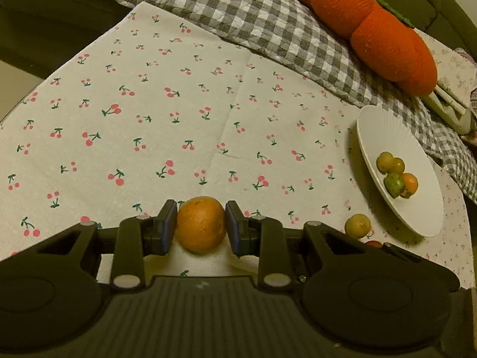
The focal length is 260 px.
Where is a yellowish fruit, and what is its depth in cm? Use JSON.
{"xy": [200, 219], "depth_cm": 14.9}
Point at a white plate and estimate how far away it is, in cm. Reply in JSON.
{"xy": [380, 131], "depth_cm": 31.6}
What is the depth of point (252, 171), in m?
0.235
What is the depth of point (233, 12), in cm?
34.0
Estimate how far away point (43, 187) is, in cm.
16.7
